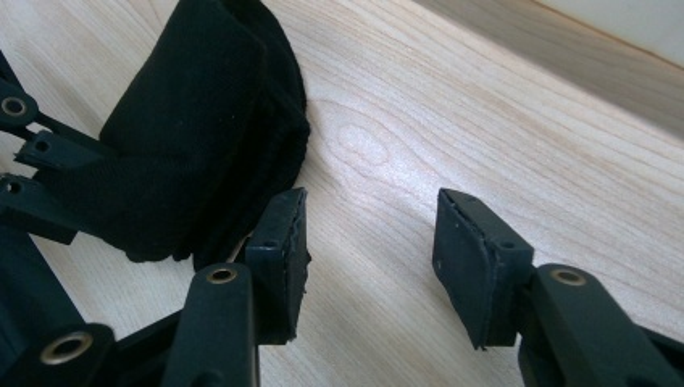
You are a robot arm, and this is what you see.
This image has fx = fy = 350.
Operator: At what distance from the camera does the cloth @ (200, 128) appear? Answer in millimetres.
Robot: Roughly 109 millimetres.
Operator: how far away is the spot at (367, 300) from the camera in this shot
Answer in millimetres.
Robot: Approximately 124 millimetres.
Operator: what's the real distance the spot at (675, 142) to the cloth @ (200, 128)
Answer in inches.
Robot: Straight line: 6.2 inches.
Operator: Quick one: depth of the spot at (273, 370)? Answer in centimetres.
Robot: Estimated at 12.4 centimetres.
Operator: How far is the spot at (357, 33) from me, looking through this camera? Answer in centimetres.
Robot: 15.7 centimetres, roughly.
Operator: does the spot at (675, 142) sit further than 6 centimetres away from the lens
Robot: yes
